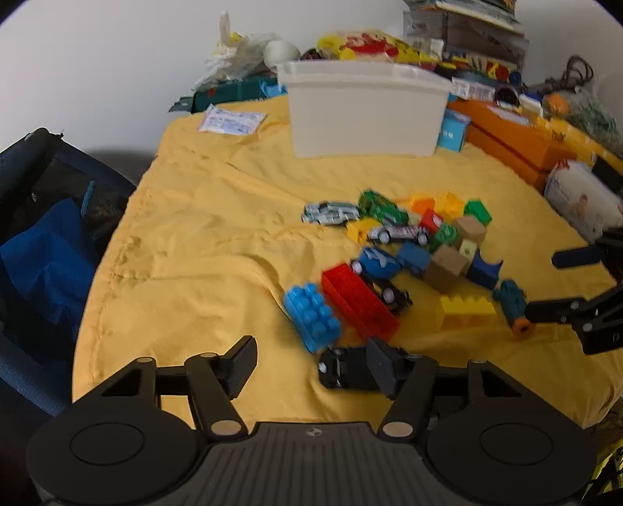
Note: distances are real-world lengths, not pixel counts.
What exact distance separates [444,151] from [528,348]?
39.9 centimetres

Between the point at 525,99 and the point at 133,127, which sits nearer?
the point at 525,99

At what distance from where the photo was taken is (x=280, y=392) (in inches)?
7.19

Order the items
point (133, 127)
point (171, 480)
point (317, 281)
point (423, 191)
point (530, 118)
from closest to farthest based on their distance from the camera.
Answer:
1. point (171, 480)
2. point (317, 281)
3. point (423, 191)
4. point (530, 118)
5. point (133, 127)

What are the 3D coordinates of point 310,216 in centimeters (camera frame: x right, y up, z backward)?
(0.0, 6.2, -29.8)

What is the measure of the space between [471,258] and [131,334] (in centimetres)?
30.7

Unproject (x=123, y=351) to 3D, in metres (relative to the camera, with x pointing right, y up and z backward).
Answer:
(-0.148, -0.059, -0.189)

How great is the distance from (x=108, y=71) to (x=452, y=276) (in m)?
0.966

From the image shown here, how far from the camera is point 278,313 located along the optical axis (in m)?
0.223

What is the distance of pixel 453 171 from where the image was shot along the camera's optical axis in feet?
1.321

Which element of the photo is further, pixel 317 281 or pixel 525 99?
pixel 525 99

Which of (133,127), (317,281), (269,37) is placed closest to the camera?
(317,281)

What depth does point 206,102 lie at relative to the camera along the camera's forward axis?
1.799 feet

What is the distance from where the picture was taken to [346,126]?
0.380m

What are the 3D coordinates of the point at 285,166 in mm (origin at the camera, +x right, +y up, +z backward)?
(-37, 156, -394)

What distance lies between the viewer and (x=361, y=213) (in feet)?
0.986

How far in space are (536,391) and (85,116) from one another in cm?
114.1

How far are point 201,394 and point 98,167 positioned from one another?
0.772 metres

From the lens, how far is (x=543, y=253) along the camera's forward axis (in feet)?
0.885

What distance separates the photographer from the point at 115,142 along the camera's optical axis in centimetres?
70.0

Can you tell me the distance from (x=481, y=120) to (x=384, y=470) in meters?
0.637

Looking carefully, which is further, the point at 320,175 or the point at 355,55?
the point at 355,55

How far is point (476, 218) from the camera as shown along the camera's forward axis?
28.2cm
